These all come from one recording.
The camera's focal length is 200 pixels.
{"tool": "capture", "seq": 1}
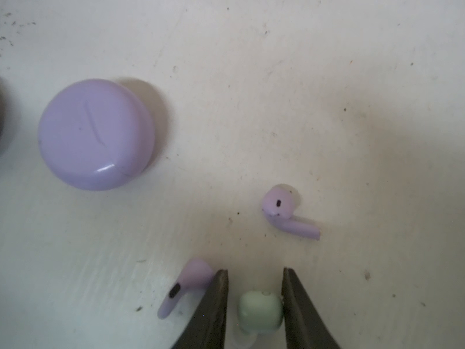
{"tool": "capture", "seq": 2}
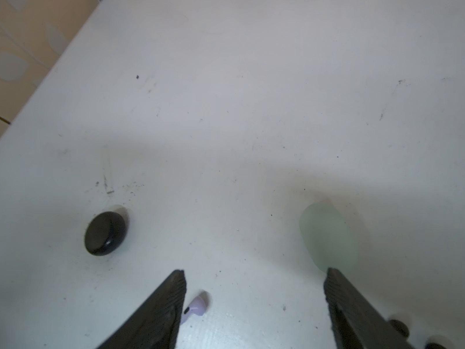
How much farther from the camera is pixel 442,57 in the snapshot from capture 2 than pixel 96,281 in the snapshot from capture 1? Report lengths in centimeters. 9.2cm
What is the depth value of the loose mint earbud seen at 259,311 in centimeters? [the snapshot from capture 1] 8.6cm
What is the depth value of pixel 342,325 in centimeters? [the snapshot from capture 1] 9.2cm
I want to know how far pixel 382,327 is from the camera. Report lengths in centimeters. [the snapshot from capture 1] 8.9cm
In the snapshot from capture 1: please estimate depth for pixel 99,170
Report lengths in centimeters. 9.2cm
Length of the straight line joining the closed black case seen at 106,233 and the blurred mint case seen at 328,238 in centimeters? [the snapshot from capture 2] 25.0cm
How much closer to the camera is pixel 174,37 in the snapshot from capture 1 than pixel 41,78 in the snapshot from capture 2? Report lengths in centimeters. 43.1cm
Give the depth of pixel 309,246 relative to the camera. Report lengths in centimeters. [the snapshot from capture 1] 9.6cm
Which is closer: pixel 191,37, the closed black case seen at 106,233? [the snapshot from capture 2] the closed black case seen at 106,233
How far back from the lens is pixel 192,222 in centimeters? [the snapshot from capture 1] 10.4cm
